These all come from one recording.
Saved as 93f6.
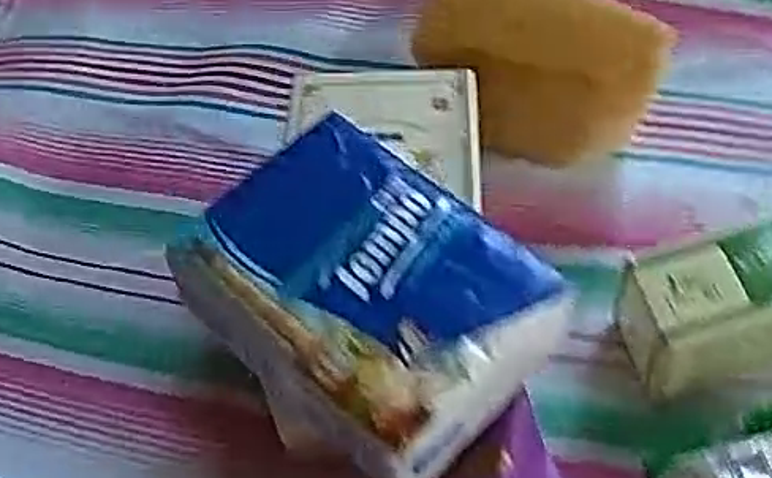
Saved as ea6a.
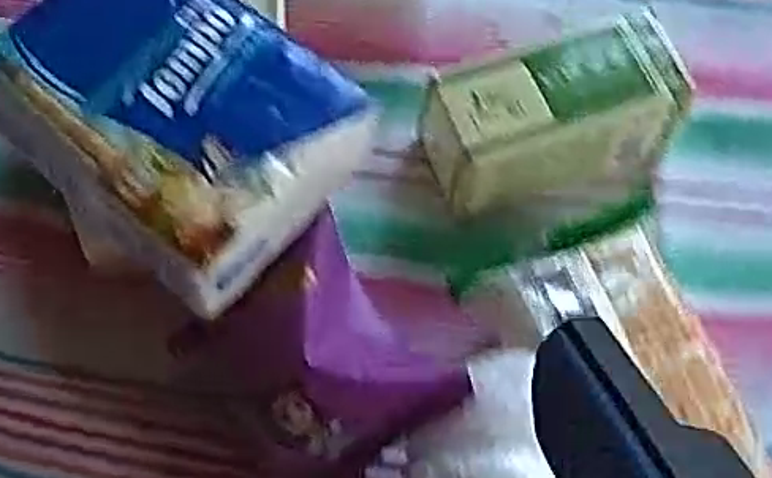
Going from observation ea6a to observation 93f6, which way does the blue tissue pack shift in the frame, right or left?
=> right
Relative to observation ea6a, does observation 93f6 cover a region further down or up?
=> up
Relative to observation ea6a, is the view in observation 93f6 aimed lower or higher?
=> higher
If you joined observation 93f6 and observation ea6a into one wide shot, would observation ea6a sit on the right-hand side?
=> yes
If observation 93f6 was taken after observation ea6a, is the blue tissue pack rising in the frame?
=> no
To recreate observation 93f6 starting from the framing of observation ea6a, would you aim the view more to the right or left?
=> left
